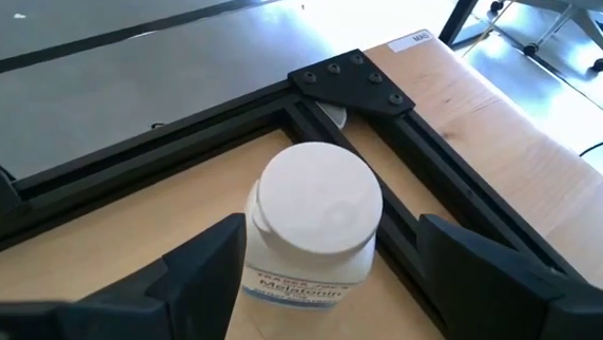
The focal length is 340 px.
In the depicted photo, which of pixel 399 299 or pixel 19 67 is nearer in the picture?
pixel 399 299

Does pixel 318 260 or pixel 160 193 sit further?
pixel 160 193

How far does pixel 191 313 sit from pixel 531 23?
8.380 ft

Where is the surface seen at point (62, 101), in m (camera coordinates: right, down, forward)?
(-0.822, -0.234, 1.186)

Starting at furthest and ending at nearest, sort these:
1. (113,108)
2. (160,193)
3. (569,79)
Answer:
(569,79), (113,108), (160,193)

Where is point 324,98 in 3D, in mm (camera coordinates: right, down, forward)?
(14, -44, 212)

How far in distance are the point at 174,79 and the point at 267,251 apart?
1351 mm

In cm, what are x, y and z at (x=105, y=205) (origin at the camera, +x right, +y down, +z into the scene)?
(-10.2, 1.8, 18.0)

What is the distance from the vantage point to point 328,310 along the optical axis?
16.8cm

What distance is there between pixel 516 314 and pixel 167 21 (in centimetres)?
170.8

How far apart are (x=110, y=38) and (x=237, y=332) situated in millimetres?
1569

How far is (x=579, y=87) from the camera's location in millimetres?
1749

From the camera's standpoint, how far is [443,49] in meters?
0.299

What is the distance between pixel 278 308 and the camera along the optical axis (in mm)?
165

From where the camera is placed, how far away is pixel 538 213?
0.216m

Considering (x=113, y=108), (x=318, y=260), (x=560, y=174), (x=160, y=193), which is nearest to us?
(x=318, y=260)

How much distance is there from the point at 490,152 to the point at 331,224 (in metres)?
0.188

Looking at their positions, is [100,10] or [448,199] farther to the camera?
[100,10]

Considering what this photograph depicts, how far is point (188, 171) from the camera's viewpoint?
0.651 feet

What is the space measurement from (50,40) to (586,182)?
5.550 feet

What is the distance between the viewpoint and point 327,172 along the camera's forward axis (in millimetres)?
111

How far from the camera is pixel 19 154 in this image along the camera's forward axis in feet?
3.477

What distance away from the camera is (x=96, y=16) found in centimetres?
145.5
